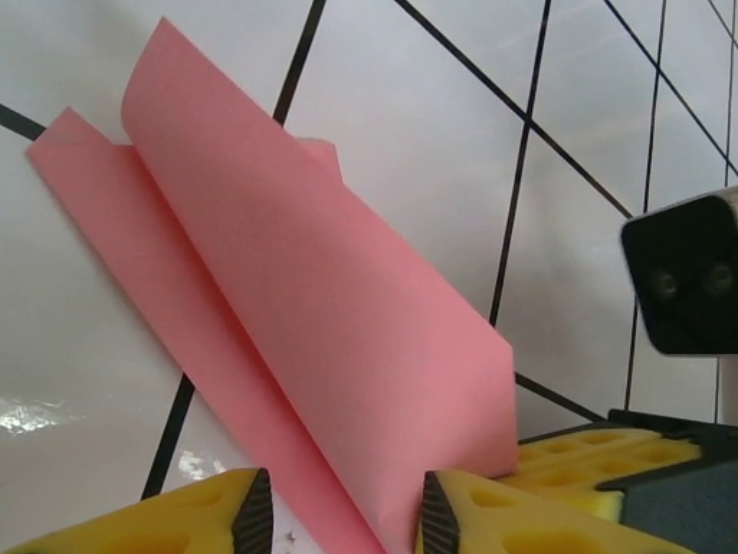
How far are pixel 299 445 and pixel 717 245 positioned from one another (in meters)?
0.115

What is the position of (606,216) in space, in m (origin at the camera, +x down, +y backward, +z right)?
(-0.027, -0.263, 0.107)

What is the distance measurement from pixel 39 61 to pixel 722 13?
443 millimetres

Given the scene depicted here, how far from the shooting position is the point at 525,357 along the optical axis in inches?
8.33

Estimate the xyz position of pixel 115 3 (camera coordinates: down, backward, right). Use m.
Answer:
(-0.062, -0.126, -0.057)

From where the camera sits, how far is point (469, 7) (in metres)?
0.213

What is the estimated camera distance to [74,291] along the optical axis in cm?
11.3

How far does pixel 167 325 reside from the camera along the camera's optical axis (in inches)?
4.85

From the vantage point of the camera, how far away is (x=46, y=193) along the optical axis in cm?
11.2

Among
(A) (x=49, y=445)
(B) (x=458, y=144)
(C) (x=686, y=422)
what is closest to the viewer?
(A) (x=49, y=445)

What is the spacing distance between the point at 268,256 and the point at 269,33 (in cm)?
7.4

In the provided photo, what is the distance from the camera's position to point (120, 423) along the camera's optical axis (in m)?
0.116

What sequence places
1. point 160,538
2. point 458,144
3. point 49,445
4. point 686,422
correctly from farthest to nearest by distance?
point 458,144 > point 686,422 > point 49,445 > point 160,538

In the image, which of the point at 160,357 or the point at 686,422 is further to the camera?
the point at 686,422

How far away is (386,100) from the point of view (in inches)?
7.04

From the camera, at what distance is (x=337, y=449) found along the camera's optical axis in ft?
0.388

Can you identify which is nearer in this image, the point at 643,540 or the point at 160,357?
the point at 643,540

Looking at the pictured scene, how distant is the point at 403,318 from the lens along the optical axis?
4.35 inches

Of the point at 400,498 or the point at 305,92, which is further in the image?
the point at 305,92

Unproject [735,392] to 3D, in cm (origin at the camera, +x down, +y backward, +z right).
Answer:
(6.3, -31.8, 20.0)

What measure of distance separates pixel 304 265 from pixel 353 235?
0.011 m

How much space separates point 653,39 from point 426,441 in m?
0.300

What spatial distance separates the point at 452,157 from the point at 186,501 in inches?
5.92
